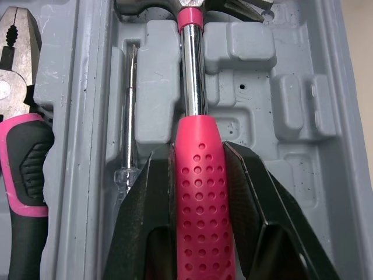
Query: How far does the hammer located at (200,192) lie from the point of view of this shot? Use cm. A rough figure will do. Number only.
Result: 8
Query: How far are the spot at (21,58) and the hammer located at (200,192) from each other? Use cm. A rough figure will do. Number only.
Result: 10
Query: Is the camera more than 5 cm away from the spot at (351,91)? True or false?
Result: True.
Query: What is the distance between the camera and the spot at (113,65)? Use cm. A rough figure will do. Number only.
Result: 10
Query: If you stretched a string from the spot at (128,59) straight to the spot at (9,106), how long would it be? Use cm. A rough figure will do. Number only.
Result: 5
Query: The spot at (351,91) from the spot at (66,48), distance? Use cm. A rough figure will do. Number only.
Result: 13
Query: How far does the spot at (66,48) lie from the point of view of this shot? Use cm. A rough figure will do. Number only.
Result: 10
